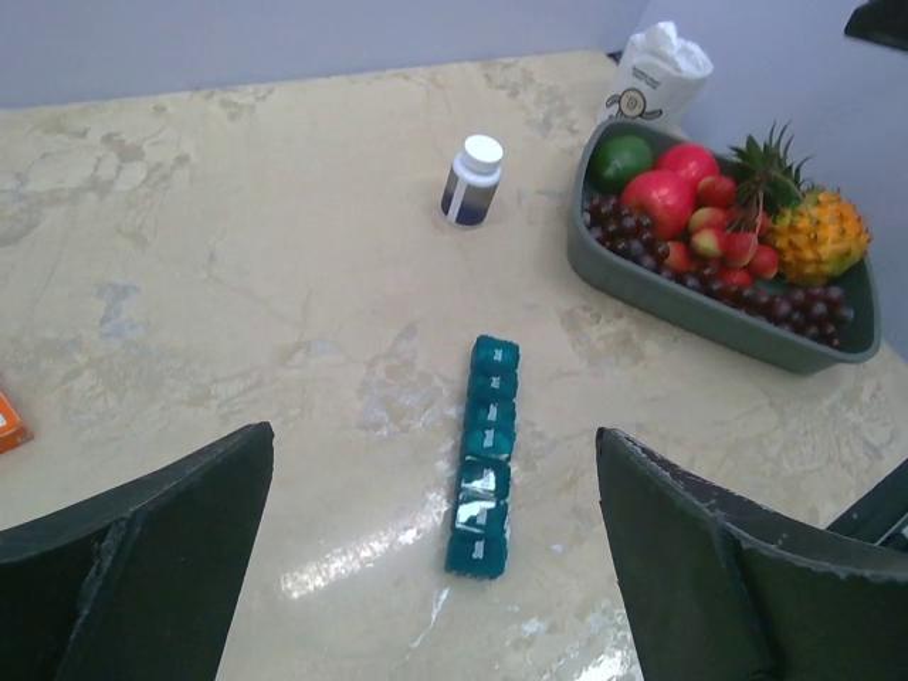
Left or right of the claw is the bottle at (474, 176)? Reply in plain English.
In the photo, the bottle at (474, 176) is found to the right of the gripper.
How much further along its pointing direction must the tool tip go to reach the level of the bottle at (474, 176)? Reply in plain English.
The gripper's remaining advance to be level with the bottle at (474, 176) is 15.6 in.
